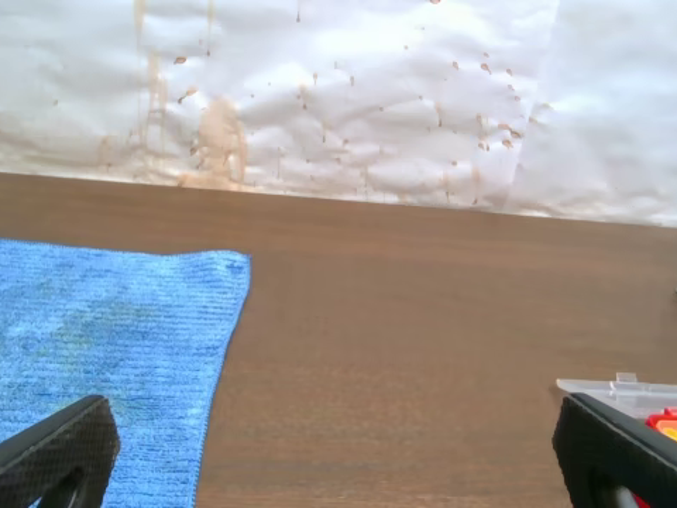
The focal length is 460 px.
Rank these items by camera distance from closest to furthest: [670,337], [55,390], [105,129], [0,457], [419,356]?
[0,457]
[55,390]
[419,356]
[670,337]
[105,129]

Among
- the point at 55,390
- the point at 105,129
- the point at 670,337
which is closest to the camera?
the point at 55,390

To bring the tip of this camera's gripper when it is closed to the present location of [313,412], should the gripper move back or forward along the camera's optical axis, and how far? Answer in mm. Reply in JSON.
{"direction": "forward", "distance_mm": 213}

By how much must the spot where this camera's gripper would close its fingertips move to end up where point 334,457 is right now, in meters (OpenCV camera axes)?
(0.000, 0.089, 0.184)

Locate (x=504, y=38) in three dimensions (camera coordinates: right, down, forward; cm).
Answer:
(19.7, -25.6, 54.7)

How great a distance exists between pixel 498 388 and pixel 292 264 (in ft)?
0.741

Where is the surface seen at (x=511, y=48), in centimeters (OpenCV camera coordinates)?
(20.7, -24.6, 55.2)

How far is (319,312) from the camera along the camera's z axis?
0.404 meters

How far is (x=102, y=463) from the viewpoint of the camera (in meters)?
0.094

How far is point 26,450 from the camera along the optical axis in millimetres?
73

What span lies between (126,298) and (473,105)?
0.460 m

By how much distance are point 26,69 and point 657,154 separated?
815 mm

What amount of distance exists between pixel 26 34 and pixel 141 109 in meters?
0.147

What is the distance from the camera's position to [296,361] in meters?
0.349

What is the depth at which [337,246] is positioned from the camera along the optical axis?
0.512 meters

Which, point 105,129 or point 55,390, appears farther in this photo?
point 105,129

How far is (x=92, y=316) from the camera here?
0.364 meters

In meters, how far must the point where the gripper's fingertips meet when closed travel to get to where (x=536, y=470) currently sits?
0.252

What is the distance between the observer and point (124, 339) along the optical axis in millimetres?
345

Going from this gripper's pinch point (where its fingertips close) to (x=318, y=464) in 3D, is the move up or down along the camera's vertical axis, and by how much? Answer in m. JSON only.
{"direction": "down", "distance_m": 0.091}

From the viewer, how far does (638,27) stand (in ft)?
1.802

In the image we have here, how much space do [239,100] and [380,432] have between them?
1.427 ft

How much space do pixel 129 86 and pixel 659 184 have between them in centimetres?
71.5

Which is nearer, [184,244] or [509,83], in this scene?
[184,244]

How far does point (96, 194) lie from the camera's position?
56.4cm

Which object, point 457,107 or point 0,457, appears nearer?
point 0,457

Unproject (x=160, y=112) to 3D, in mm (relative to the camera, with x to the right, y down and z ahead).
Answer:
(-225, -179, 569)
